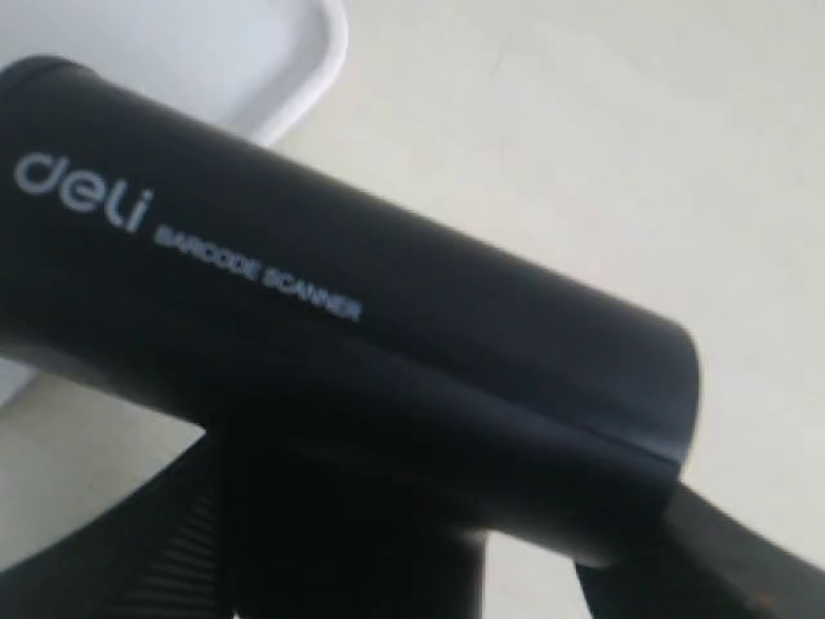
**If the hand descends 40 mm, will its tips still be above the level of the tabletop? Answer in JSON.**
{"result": true}

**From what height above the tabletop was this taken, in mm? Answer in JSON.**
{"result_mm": 203}

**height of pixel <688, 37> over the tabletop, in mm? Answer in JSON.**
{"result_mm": 0}

